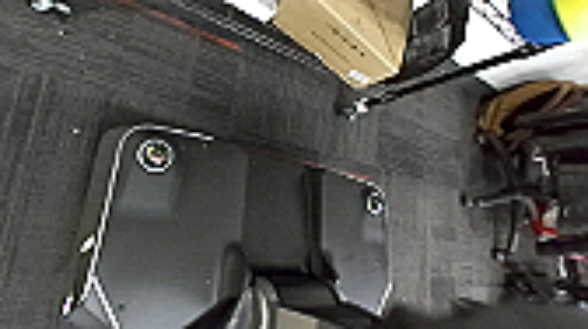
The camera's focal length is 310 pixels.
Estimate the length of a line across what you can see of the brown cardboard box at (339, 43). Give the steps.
Physical size ~ 27.4 cm
Opposite edges: (299, 43), (404, 43)
Apparent size = 404 - 299 = 105 px
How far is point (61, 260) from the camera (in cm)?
65.6
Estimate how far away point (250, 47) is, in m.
0.96
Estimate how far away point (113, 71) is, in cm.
74.1
